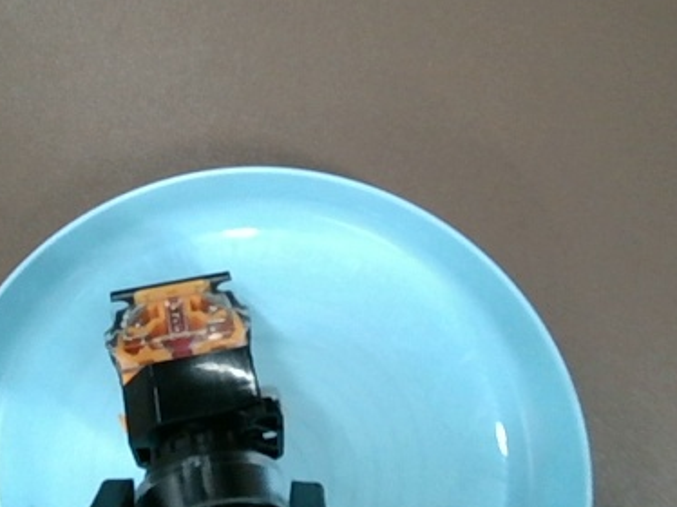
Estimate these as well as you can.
[INFO] Euclidean distance point (600, 140) to the switch at (194, 428) (inches): 5.8
[INFO] the switch at (194, 428) depth estimate (inches): 5.8
[INFO] lens-to-point (265, 408) distance (inches): 6.1
[INFO] measured depth of point (623, 435) (inches): 8.7
[INFO] point (348, 299) depth (from camera) (inches): 8.1
[INFO] point (192, 263) distance from point (348, 299) (inches): 1.8
[INFO] measured depth of point (295, 373) (inches): 8.1
[INFO] point (600, 140) depth estimate (inches): 8.6
